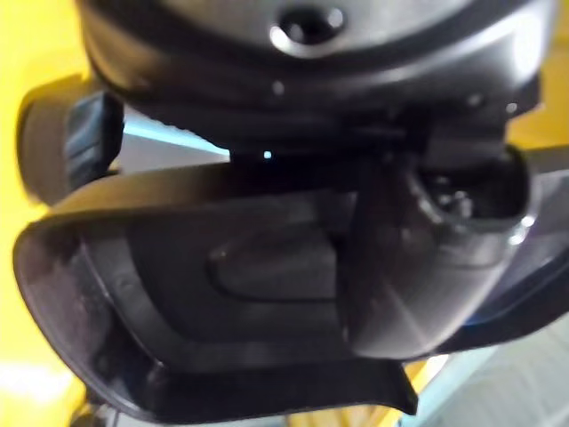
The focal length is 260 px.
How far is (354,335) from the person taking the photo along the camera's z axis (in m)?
0.07

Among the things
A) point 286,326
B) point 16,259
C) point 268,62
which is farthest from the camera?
point 286,326

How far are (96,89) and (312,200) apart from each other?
28.0 cm

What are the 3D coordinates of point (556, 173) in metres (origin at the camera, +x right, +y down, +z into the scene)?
(0.092, -0.020, 0.094)

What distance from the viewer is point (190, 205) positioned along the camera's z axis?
0.07m

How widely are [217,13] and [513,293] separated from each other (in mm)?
185

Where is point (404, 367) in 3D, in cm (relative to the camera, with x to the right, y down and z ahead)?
(6.1, 7.9, 15.1)

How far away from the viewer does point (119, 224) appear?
0.09 m

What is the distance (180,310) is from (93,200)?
6.4cm

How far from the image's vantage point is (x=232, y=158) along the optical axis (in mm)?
87

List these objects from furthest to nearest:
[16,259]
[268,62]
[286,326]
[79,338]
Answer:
[286,326]
[79,338]
[16,259]
[268,62]

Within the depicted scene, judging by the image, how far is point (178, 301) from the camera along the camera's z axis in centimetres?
11.7

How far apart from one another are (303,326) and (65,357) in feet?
0.30

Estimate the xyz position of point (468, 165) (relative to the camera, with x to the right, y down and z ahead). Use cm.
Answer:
(3.1, -1.1, 4.8)

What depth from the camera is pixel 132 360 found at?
12.2 cm

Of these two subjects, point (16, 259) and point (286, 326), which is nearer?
point (16, 259)

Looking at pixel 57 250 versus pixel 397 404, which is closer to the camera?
pixel 57 250

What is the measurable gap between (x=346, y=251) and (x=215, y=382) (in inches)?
4.58

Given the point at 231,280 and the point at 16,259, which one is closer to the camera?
the point at 16,259

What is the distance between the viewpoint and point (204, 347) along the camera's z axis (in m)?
0.14

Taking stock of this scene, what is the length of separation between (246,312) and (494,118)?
0.368ft

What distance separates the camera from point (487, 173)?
0.05 m

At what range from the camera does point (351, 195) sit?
6.9 cm
